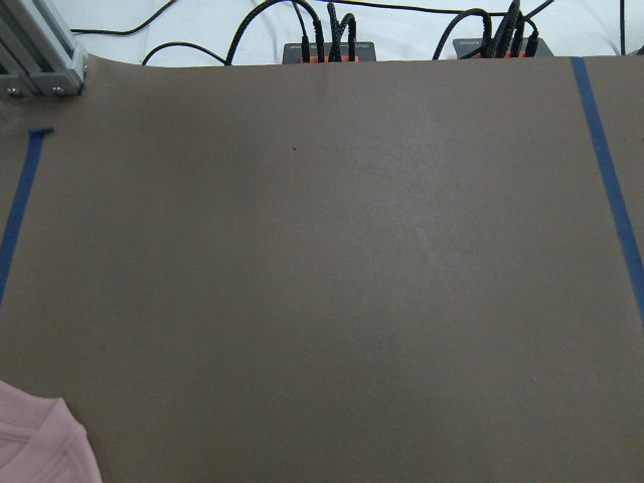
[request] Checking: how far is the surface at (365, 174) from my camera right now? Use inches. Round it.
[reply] 13 inches
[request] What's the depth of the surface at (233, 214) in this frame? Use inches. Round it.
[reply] 12 inches
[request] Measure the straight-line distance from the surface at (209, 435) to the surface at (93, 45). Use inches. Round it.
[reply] 18 inches
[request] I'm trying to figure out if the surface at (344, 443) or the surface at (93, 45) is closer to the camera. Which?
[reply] the surface at (344, 443)
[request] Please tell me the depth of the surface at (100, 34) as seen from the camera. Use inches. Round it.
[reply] 21 inches
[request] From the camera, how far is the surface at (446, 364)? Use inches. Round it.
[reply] 11 inches
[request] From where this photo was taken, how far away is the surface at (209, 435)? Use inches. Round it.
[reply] 10 inches
